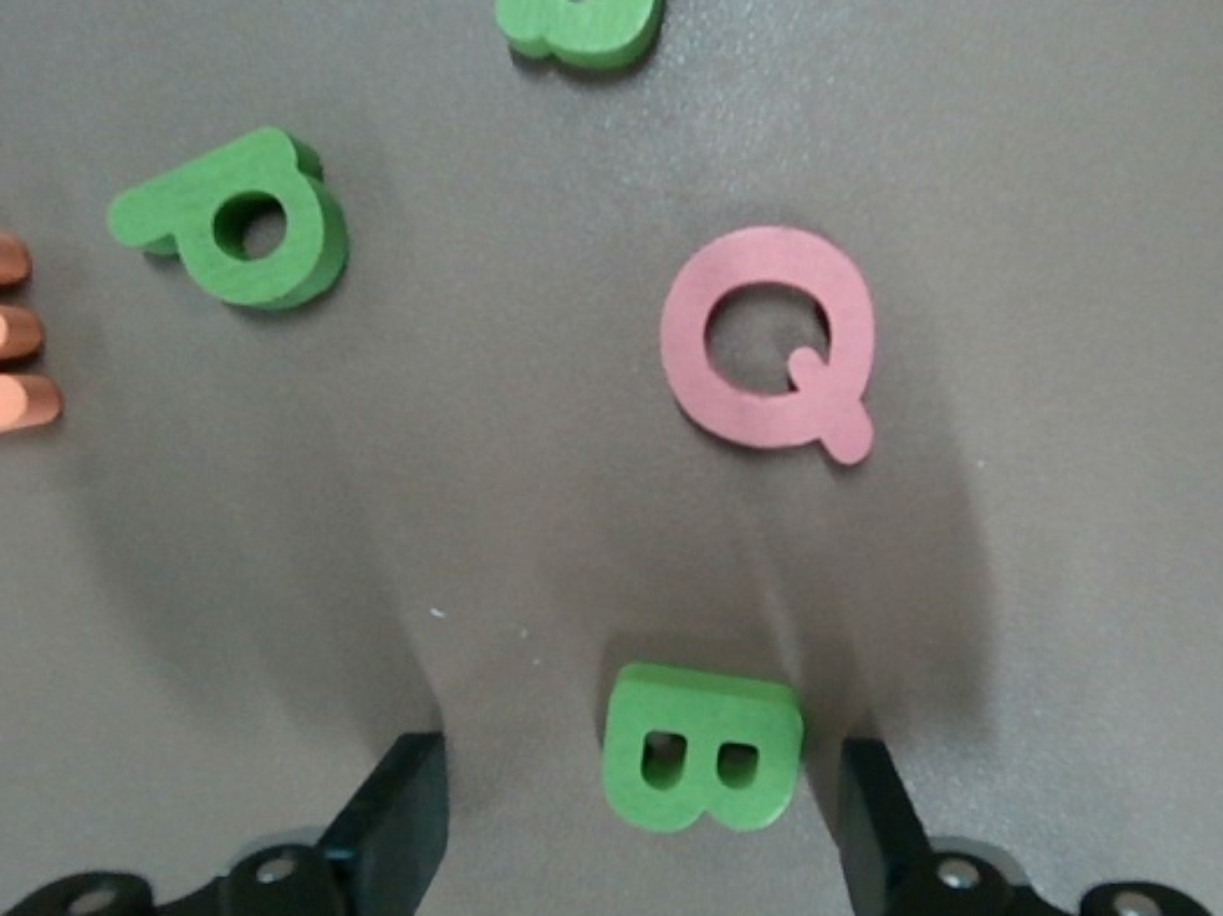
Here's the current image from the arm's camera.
Input: From this vantage point, how far off is the pink letter at (821, 409)?
1: 13.5 cm 2: 20.3 cm 3: 30.4 cm 4: 9.0 cm
Output: 1
Input: Across, is the pink letter at (821, 409) bigger than 1.9 cm?
1: No 2: Yes
Output: 2
